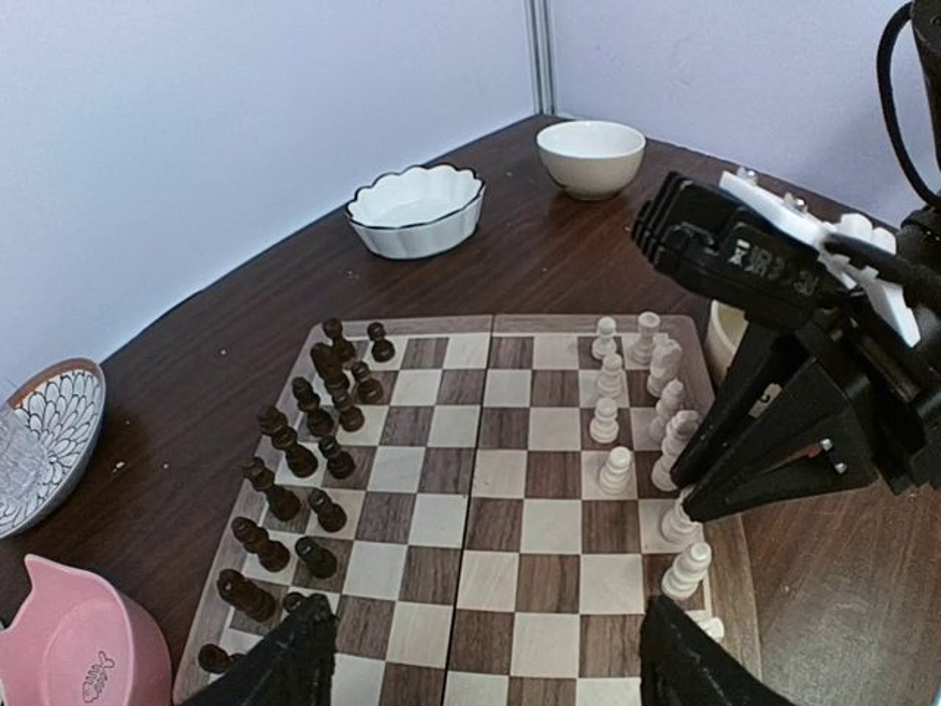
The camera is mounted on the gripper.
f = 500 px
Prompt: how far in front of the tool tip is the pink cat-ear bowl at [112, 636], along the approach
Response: 6.4cm ahead.

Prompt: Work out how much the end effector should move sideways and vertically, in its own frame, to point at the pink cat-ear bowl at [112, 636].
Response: The gripper should go 23.4cm to the left and 15.6cm down.

